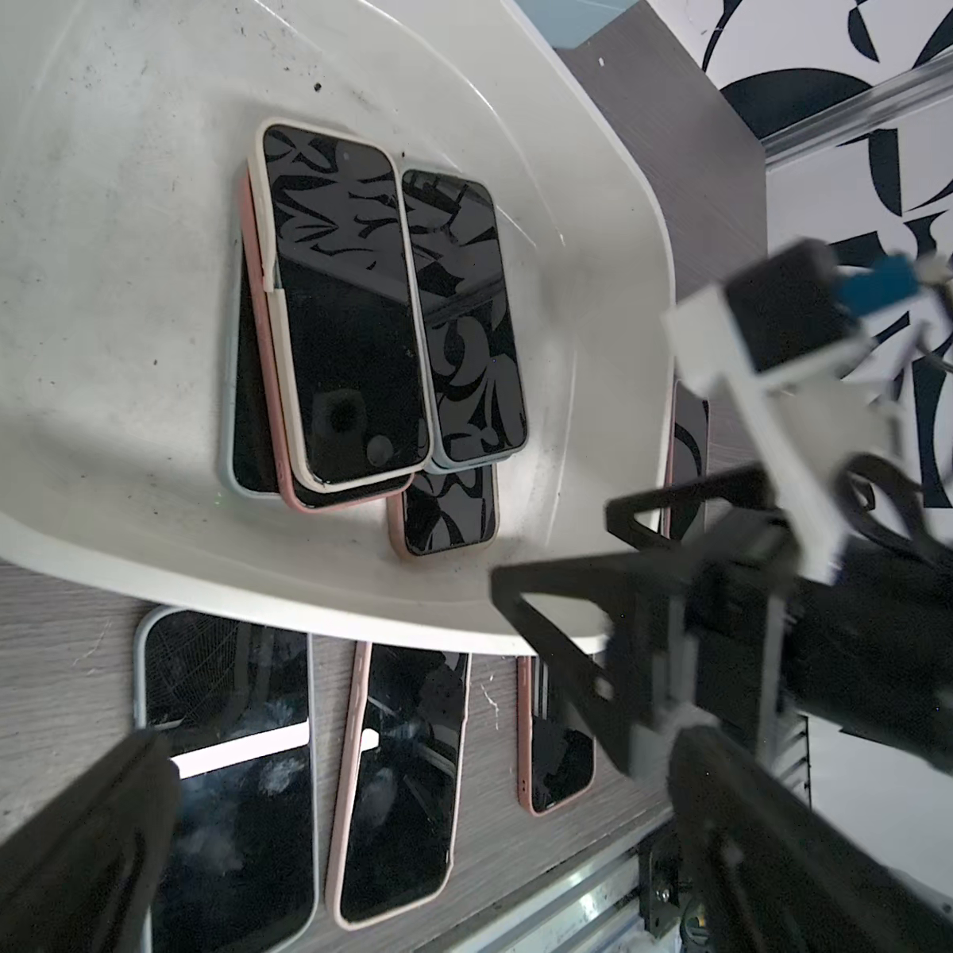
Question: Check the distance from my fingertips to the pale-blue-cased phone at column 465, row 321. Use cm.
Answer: 23.0 centimeters in a straight line.

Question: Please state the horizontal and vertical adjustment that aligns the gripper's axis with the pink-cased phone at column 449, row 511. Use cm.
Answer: The gripper should go 2.4 centimeters right and 7.1 centimeters down.

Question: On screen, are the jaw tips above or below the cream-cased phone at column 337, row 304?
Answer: In the image, the jaw tips are below the cream-cased phone at column 337, row 304.

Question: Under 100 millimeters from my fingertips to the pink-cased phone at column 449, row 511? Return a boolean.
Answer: False

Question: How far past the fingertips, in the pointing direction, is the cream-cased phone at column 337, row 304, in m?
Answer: Approximately 0.179 meters.

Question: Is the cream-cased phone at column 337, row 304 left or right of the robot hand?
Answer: left

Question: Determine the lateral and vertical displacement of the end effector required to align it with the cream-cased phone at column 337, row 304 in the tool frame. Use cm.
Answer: It's 3.1 centimeters left and 4.0 centimeters up.

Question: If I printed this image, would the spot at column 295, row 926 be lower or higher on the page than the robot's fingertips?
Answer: In the image, the spot at column 295, row 926 appears lower than the robot's fingertips.

